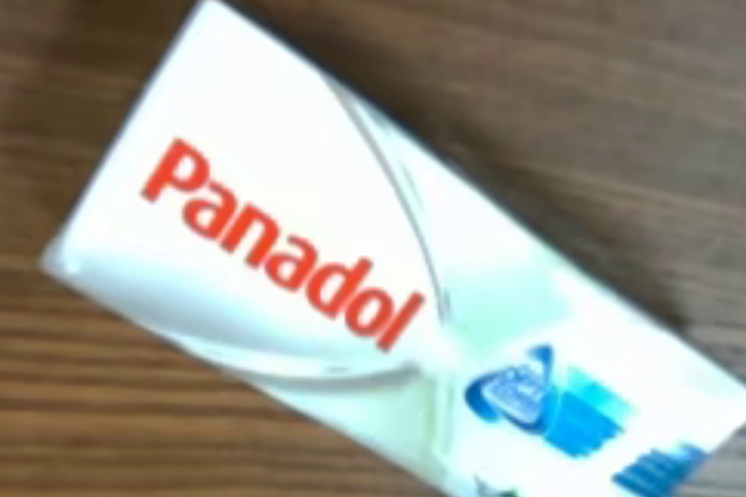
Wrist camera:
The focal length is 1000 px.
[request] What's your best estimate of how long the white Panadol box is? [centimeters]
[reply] 11.7
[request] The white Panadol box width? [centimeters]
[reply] 4.7
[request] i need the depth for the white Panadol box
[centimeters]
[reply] 15.8
